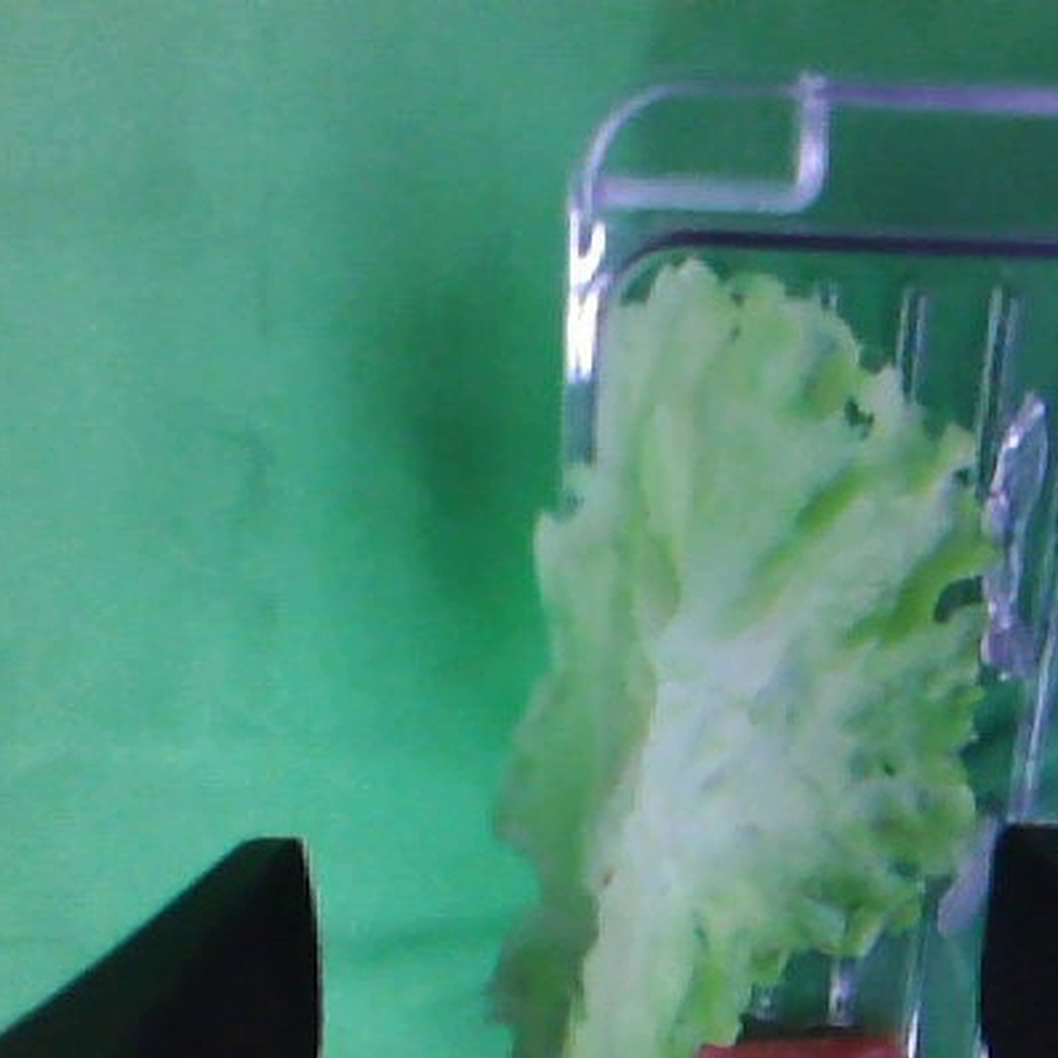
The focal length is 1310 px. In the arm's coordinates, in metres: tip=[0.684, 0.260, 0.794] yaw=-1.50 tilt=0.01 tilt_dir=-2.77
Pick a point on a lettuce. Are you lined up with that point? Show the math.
Lettuce: pixel (736, 792)
Going straight down, the gripper lands at: (638, 707)
Gap right in the image ≈ 0.014 m
Gap up in the image ≈ -0.015 m
Image right, in the arm's axes = (cos(yaw), sin(yaw)) = (cos(-1.50), sin(-1.50)) = (0.071, -0.997)
Image up, in the arm's axes = (-sin(yaw), cos(yaw)) = (0.997, 0.071)
Move = gap right · image right + gap up · image up = 0.014 · (0.071, -0.997) + (-0.015) · (0.997, 0.071) = (-0.014, -0.015) m
Goal = tip + move = (0.684, 0.260) + (-0.014, -0.015) = (0.670, 0.245) m
Length of the move = √((-0.014)² + (-0.015)²) = 0.021 m
Lined up (within 0.02 m)? 0.021 ≥ 0.02, so no
